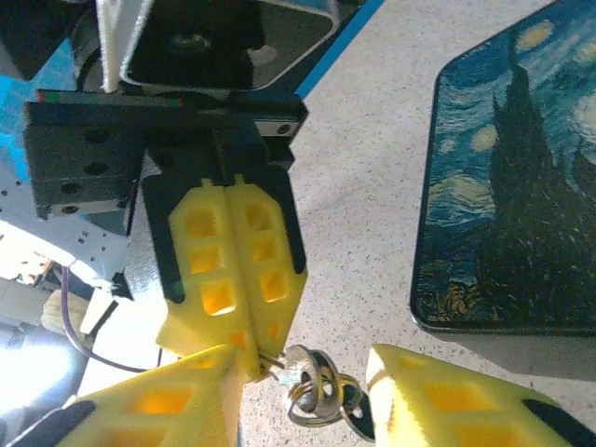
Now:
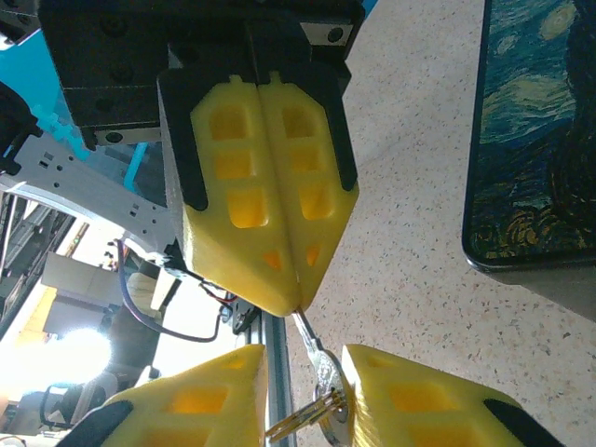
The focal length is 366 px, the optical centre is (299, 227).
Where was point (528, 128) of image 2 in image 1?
[462, 219]
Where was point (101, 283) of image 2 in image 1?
[14, 299]
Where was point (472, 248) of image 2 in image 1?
[417, 310]
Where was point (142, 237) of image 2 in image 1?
[90, 264]
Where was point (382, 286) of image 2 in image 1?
[332, 326]
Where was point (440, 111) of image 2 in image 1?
[390, 172]
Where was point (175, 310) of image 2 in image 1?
[108, 335]
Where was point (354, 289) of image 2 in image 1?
[305, 326]
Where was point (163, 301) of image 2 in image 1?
[96, 324]
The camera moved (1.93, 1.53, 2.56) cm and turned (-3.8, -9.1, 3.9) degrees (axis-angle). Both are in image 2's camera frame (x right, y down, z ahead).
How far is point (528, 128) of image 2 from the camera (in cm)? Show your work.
In image 1: (462, 219)
Lens distortion: small
Without the rotation = (462, 219) rotated by (3.8, 9.1, -3.9) degrees = (537, 179)
Disparity in y = 179 − 128 = 51 px
Pixels from centre = 179 − 227 = -48 px
Depth = (focal length × move down − pixels from centre × move ahead) ÷ disparity = (366 × 1.53 − (-48) × 2.56) ÷ 51 = (559.98 − (-122.88)) ÷ 51 = 682.86 ÷ 51 = 13.4 cm
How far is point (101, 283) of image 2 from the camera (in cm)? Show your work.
In image 1: (14, 299)
Lens distortion: small
Without the rotation = (14, 299) rotated by (3.8, 9.1, -3.9) degrees = (104, 283)
Disparity in x = 104 − 101 = 3 px, too small to triangulate
Estimated depth ≈ 505.7 cm
